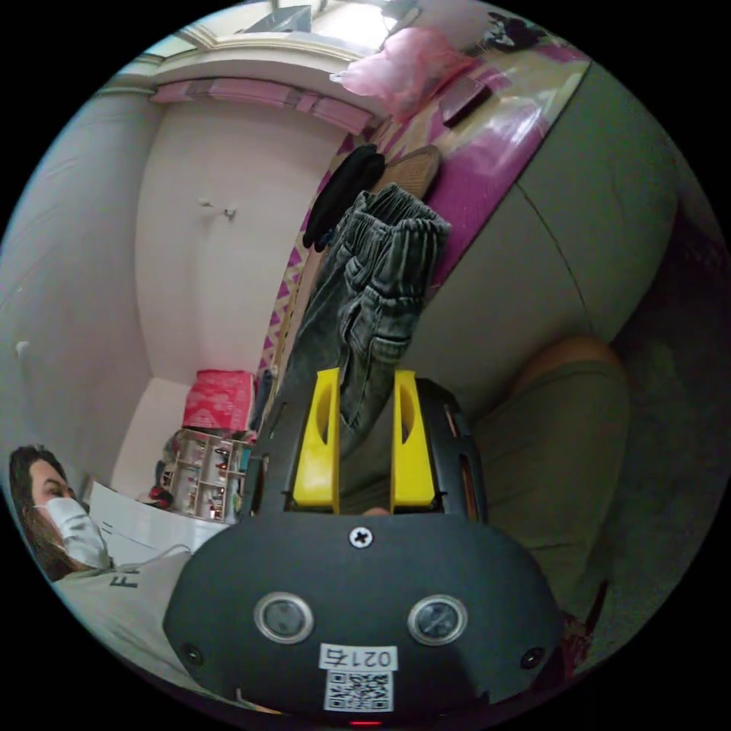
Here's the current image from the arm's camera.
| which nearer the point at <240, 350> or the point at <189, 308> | The point at <189, 308>. |
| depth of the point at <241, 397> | 3.03 metres. |
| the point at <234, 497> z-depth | 2.60 metres. |
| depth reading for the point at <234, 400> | 2.97 metres. |
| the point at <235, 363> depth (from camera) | 3.06 metres. |
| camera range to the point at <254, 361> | 3.10 metres. |
